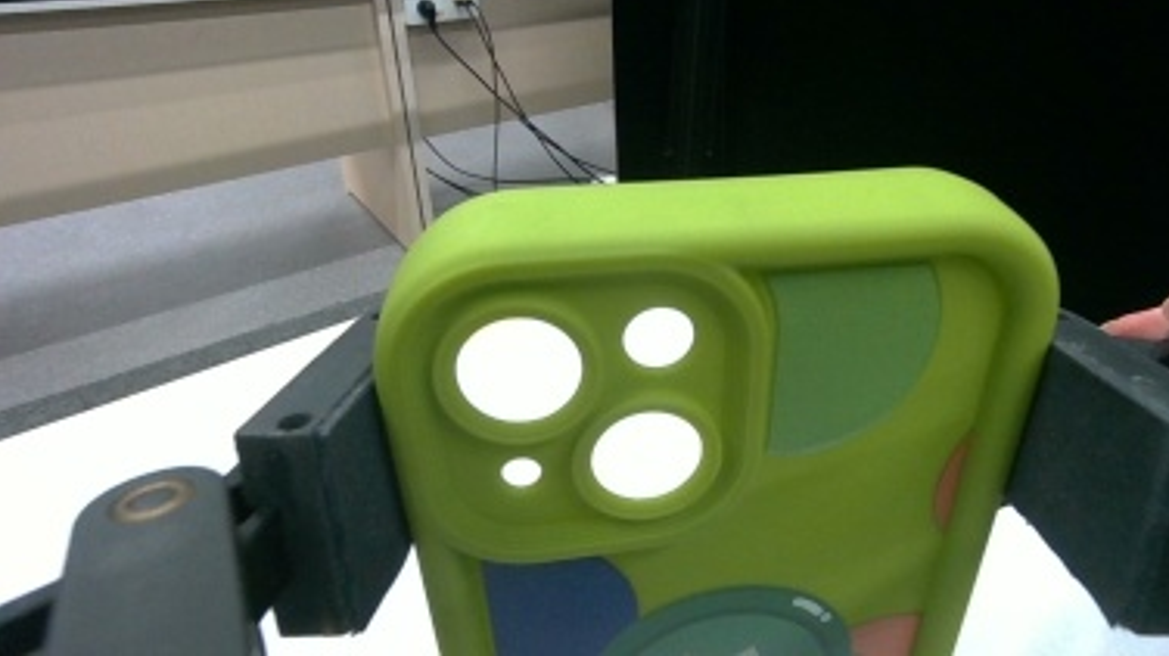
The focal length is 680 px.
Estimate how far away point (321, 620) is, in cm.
7.1
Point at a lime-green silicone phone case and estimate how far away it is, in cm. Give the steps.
Position in the image: (707, 368)
Opposite edges: (383, 411), (1024, 411)
Size in pixels = 1024 − 383 = 641 px
Real size ≈ 7.7 cm
Depth = focal length × real size / size in pixels = 680 × 7.7 / 641 = 8.2 cm
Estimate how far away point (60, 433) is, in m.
0.374
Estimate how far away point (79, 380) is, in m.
1.354
